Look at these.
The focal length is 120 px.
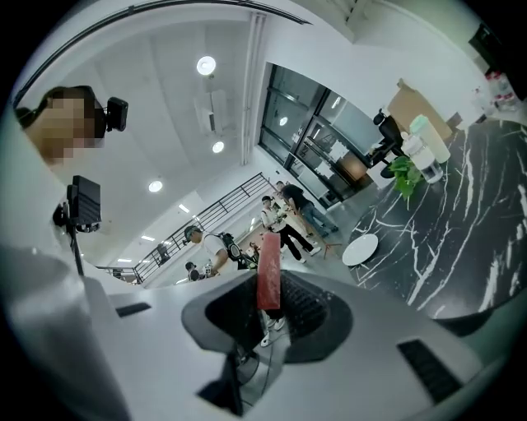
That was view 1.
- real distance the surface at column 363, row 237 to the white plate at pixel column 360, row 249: 0.06 m.
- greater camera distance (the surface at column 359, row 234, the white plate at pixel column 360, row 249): The surface at column 359, row 234.
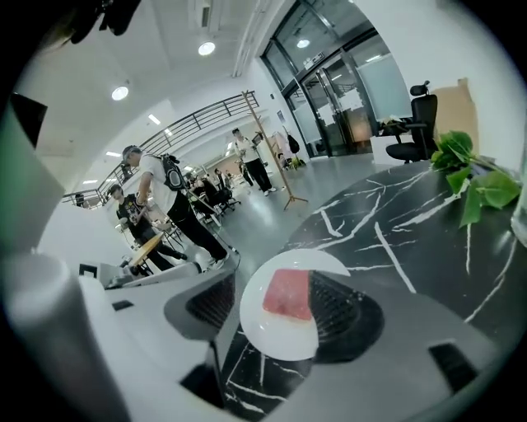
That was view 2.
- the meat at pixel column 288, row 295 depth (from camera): 0.15 m.
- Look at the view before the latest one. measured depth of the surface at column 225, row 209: 5.30 m.
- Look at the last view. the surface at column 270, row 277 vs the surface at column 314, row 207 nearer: The surface at column 270, row 277.
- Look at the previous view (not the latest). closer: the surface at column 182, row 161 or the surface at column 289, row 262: The surface at column 289, row 262.
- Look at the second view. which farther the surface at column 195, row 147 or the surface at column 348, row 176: The surface at column 195, row 147.
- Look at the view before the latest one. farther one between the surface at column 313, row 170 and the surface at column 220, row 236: The surface at column 313, row 170.
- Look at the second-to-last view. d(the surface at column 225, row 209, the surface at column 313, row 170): 3.98 m.
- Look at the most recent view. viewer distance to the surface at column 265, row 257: 1.29 m.
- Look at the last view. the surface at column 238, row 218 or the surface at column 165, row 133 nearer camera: The surface at column 238, row 218.
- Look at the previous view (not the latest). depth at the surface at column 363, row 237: 0.43 m.
